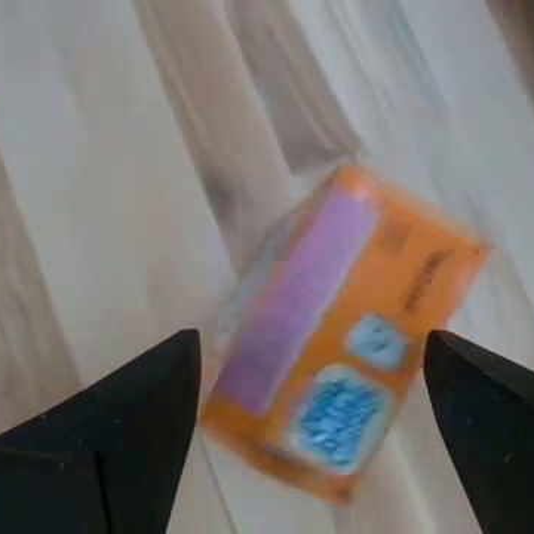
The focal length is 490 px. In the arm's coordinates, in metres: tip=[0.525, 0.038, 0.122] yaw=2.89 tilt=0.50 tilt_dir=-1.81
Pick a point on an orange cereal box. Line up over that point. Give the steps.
Orange cereal box: at (370, 275)
Going straight down, the gripper lands at: (313, 351)
Error right in the image: about 0.013 m
Error up in the image: about 0.018 m
Image right, in the arm's axes = (cos(yaw), sin(yaw)) = (cos(2.89), sin(2.89)) = (-0.969, 0.249)
Image up, in the arm's axes = (-sin(yaw), cos(yaw)) = (-0.249, -0.969)
Move = error right * image right + error up * image up = 0.013 * (-0.969, 0.249) + 0.018 * (-0.249, -0.969) = (-0.017, -0.014) m
Goal = tip + move = (0.525, 0.038) + (-0.017, -0.014) = (0.508, 0.024) m
Distance to move = sqrt((-0.017)^2 + (-0.014)^2) = 0.022 m
Already lined up (within 0.02 m)? 0.022 >= 0.02, so no
